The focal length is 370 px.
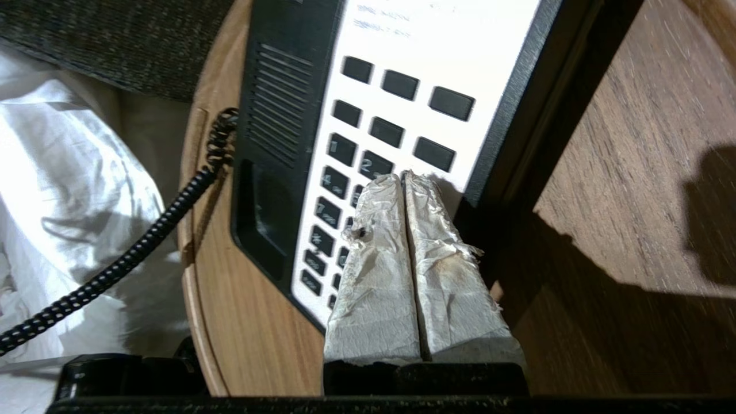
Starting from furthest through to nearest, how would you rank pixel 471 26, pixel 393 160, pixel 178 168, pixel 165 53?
pixel 178 168 → pixel 165 53 → pixel 393 160 → pixel 471 26

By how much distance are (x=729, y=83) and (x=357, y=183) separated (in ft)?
0.41

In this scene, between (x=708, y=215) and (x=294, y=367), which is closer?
(x=708, y=215)

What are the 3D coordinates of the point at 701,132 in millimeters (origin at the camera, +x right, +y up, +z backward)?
(106, 25, -115)

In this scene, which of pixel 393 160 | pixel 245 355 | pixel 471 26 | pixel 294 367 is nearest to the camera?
pixel 471 26

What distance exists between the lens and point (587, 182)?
0.14m

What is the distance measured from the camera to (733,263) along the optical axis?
0.11 m

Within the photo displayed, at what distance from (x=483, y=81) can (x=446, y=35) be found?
0.066ft

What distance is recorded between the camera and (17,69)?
0.34 metres

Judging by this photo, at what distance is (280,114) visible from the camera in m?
0.18

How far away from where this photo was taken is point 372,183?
0.373ft

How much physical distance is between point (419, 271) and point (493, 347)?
22 mm

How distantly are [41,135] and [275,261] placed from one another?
1.262ft

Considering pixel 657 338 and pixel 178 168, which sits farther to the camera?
pixel 178 168

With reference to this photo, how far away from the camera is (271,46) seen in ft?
0.58

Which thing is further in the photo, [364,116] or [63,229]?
[63,229]

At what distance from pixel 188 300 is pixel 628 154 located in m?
0.36

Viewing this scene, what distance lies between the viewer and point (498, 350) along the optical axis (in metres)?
0.07

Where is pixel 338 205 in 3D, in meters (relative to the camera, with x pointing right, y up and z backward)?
(-0.013, 0.003, -0.162)

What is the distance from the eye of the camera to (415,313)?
0.07 m

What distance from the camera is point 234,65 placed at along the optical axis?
0.28m

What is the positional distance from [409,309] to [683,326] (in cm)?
11.0

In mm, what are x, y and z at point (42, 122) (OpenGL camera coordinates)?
(-364, 101, -409)
